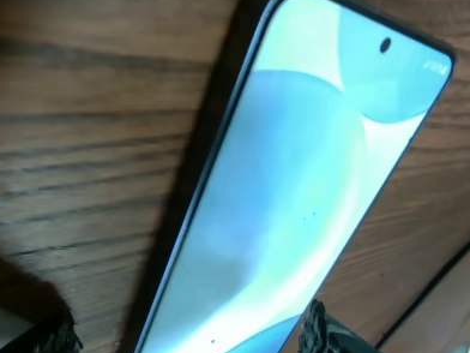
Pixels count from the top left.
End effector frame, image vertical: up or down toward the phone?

up

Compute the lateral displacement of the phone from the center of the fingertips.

right 3 centimetres

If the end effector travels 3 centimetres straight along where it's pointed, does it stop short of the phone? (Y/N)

N

